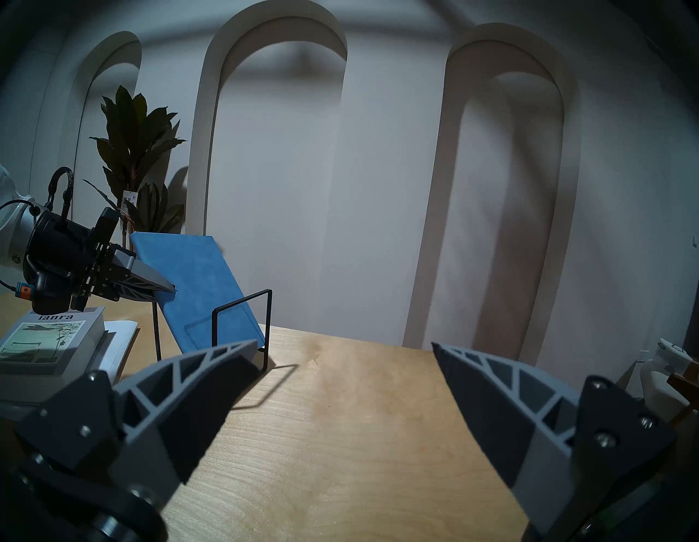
Say the depth of the blue book at column 201, row 287. Reply in plain English. -> The camera is 14.6 in from the blue book at column 201, row 287.
Which is the more faraway one, the point at column 251, row 227 or the point at column 298, row 363? Reply in plain English. -> The point at column 251, row 227 is deeper.
Say whether the point at column 174, row 205 is located less than 100 in from the camera that shot this. -> Yep.
